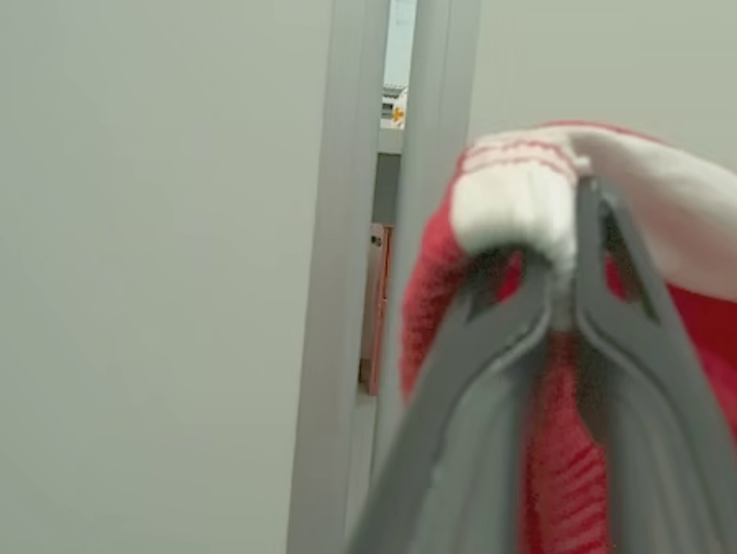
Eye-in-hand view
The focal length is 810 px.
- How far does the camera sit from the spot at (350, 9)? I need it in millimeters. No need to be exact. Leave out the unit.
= 454
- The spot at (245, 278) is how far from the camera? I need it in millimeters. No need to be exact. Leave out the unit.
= 466
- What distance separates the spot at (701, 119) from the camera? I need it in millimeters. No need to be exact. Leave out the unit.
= 506
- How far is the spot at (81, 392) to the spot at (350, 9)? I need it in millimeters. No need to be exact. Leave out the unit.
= 250
